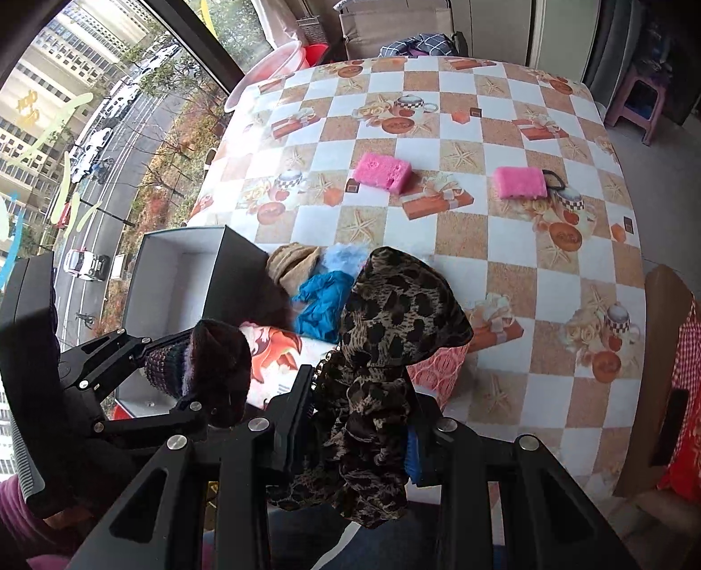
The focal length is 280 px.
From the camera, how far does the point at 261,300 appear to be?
1.210 ft

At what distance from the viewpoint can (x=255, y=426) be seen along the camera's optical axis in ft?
0.238

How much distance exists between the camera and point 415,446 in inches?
2.79

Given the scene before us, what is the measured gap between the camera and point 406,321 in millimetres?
88

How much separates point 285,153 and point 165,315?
35.3cm

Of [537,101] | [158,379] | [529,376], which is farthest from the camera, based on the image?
[537,101]

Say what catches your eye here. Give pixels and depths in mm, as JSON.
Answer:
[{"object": "leopard-print cloth", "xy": [386, 354], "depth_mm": 87}]

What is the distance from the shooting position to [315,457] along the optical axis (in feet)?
0.292

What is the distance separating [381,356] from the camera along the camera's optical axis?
87mm

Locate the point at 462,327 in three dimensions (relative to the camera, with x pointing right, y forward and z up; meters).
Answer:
(0.044, 0.101, -0.016)

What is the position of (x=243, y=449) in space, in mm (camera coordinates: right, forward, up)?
(-30, 62, -45)

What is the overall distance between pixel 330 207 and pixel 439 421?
338 millimetres

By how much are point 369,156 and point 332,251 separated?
0.501ft

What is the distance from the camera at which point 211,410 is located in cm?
13.1

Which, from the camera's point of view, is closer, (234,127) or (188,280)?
(188,280)

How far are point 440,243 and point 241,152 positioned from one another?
16.13 inches

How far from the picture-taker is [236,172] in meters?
0.453

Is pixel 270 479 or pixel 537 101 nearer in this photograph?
pixel 270 479
